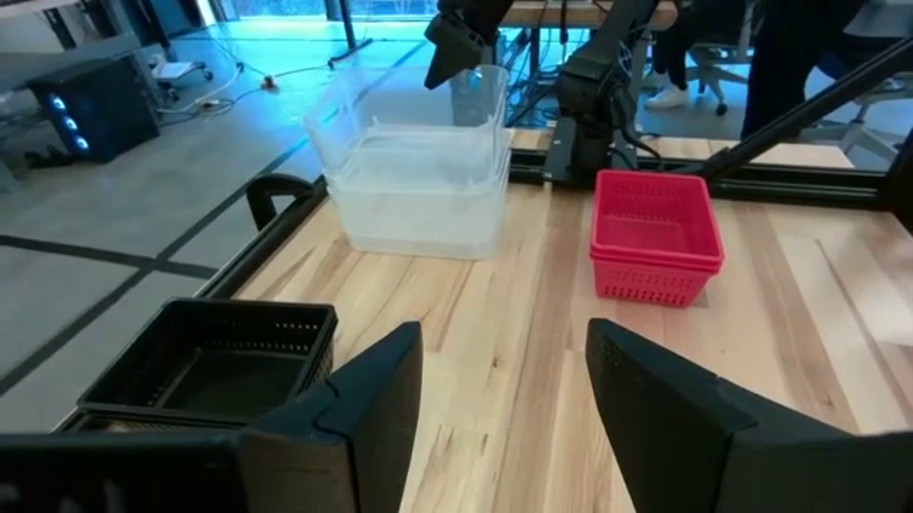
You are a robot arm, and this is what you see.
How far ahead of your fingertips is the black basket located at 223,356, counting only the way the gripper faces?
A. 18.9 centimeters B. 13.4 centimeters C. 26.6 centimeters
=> C.
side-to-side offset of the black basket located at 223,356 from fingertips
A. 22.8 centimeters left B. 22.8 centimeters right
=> A.
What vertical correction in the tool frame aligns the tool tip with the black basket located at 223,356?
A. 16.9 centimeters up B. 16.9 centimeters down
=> B.
